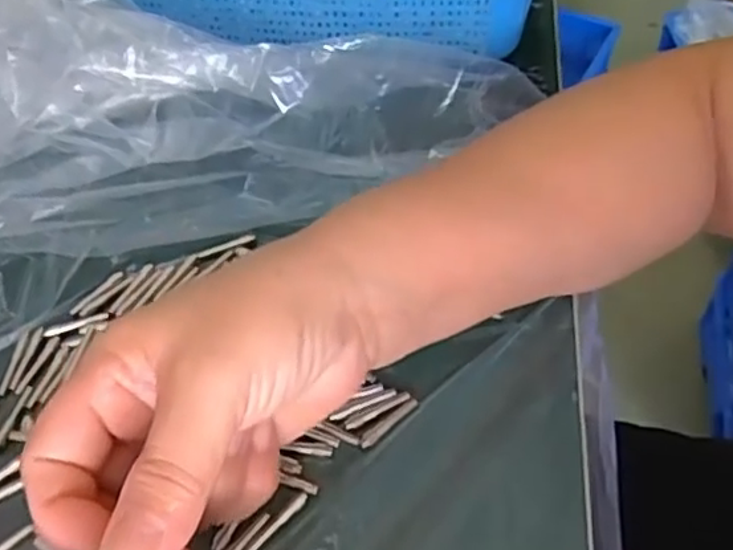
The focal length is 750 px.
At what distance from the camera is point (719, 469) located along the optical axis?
1.759 ft

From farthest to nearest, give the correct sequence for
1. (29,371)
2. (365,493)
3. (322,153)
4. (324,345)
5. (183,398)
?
(322,153), (29,371), (365,493), (324,345), (183,398)

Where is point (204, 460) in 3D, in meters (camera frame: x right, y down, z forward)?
(-0.047, 0.052, 0.225)

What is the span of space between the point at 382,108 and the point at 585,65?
1.208 metres

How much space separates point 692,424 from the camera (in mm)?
1139

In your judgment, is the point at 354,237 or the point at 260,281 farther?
the point at 354,237

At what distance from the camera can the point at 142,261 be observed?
1.175 ft

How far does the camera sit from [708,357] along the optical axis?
3.623 ft

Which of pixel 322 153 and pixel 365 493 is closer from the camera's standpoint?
pixel 365 493

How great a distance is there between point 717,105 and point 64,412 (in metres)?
0.284

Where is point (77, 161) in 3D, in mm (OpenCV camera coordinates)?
(-130, -51, 323)

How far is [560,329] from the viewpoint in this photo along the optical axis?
0.337 meters

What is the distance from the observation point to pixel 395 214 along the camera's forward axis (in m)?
0.278

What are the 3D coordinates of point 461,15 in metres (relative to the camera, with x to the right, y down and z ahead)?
(0.051, -0.139, 0.387)

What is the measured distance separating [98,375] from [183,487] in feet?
0.159

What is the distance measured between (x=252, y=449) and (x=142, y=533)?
0.060 metres

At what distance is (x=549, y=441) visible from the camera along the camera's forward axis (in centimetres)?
31.6

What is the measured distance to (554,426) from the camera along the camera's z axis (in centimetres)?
31.8

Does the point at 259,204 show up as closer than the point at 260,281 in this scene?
No

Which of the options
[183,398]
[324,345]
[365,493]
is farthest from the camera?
[365,493]

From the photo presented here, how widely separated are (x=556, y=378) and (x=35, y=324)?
23.1 cm

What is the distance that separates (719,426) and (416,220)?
0.868 metres

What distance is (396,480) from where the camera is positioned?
0.307 metres
